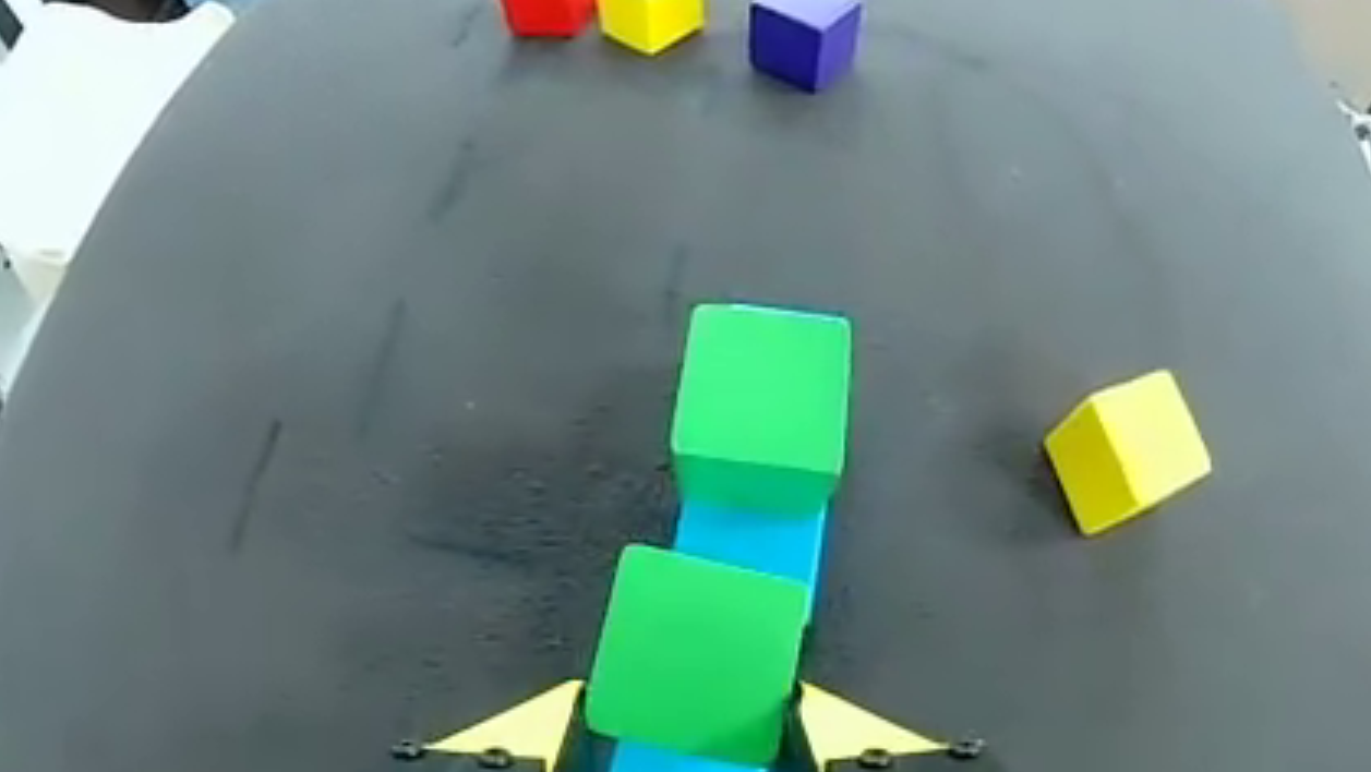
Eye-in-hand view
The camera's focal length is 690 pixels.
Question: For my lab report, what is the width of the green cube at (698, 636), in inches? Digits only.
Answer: 1.2

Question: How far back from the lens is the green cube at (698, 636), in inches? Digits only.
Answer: 4.1

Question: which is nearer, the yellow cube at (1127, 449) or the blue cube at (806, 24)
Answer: yellow cube

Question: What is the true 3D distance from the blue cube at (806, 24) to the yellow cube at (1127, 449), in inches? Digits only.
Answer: 6.8

